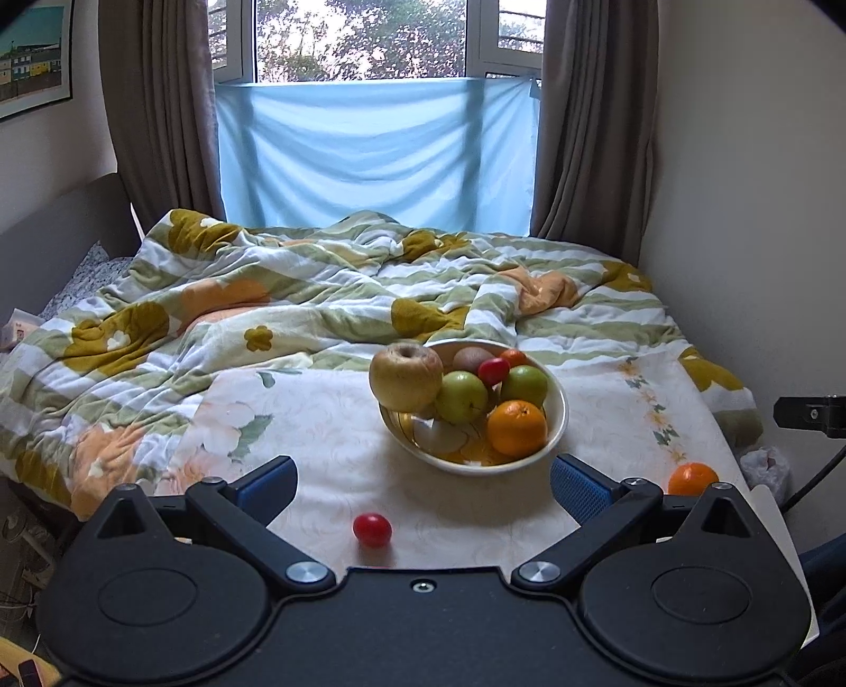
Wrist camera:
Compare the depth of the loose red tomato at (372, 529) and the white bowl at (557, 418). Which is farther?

the white bowl

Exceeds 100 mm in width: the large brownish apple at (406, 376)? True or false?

false

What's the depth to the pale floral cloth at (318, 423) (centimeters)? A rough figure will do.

41 cm

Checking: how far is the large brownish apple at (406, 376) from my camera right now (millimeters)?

350 mm

